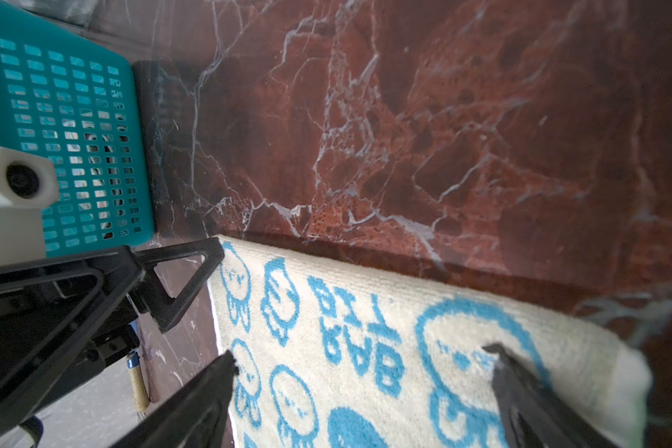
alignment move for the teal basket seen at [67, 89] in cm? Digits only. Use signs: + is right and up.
-26.4, 7.9
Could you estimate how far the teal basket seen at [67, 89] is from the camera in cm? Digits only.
23.8
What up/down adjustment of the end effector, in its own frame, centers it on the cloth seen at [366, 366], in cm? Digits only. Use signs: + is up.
-3.5
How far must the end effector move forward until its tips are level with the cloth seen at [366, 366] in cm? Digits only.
2.5
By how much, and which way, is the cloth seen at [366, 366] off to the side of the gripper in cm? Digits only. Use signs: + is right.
0.4
